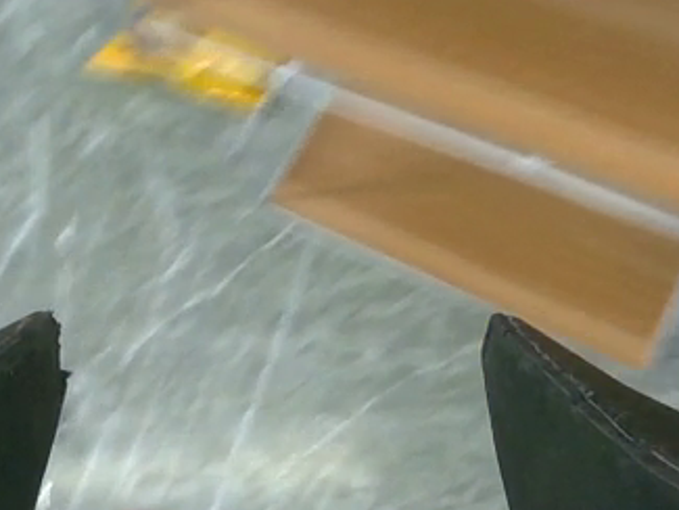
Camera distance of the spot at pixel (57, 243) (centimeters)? 67.4 centimeters
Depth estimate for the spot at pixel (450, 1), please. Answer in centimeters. 35.9 centimeters
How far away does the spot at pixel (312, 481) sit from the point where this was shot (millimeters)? 558 millimeters
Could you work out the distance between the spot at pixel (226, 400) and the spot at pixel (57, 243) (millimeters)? 208 millimeters
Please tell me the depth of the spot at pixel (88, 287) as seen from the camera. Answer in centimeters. 65.2 centimeters
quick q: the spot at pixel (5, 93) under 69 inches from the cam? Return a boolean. true
